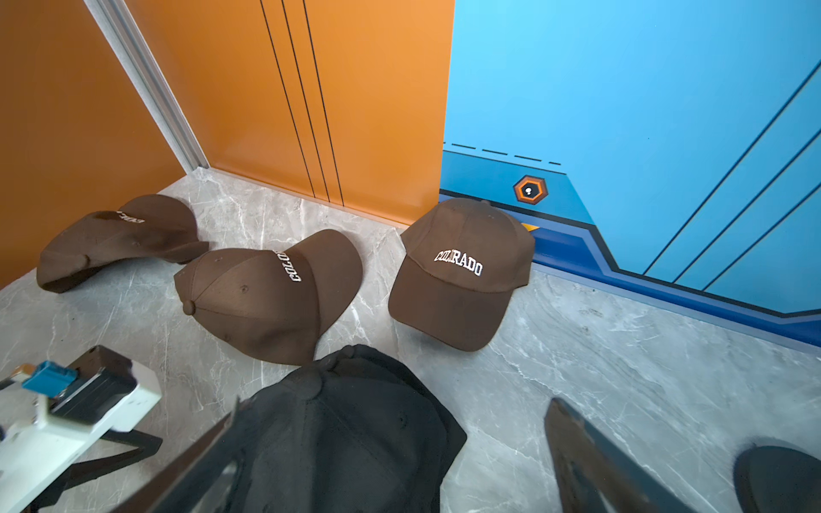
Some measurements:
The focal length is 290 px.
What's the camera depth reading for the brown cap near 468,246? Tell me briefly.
Depth: 38.6 cm.
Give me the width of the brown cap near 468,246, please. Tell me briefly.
It's about 18.1 cm across.
